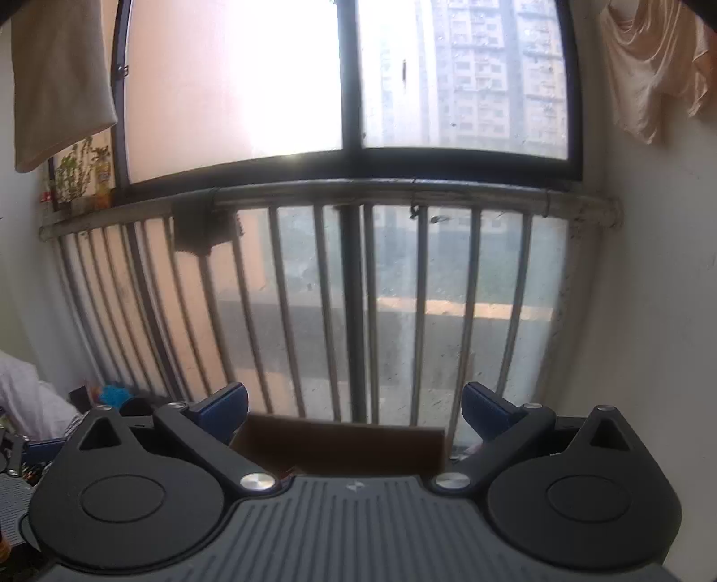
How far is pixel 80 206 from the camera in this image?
0.919 metres

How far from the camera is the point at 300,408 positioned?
1035 millimetres

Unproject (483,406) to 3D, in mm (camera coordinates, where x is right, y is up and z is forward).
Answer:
(44, -35, 99)

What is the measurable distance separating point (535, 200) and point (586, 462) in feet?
2.308

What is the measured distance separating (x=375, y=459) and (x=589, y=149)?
84.4 centimetres

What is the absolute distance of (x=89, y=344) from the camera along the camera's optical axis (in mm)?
1229

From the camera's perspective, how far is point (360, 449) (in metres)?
0.579

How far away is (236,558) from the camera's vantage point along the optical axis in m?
0.037

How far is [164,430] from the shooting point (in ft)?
0.237

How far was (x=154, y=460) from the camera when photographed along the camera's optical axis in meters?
0.057

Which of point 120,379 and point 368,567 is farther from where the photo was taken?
point 120,379

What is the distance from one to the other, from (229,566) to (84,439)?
54 mm

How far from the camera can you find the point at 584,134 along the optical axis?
561 mm

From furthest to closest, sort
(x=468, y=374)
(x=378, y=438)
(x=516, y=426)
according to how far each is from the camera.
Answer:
(x=468, y=374) → (x=378, y=438) → (x=516, y=426)

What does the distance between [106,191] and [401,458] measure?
4.048ft

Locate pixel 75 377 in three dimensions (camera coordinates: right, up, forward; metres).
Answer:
(-1.284, -0.359, 1.130)

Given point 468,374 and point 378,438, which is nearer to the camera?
point 378,438

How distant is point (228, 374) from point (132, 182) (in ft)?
2.468

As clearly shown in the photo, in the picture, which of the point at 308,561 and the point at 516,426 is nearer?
the point at 308,561

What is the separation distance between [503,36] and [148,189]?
112.0 cm

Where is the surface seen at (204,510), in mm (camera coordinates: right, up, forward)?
(-26, -37, 46)

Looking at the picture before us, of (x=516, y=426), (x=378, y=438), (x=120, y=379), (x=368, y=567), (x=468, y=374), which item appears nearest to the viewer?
(x=368, y=567)

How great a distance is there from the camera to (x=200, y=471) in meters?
0.057
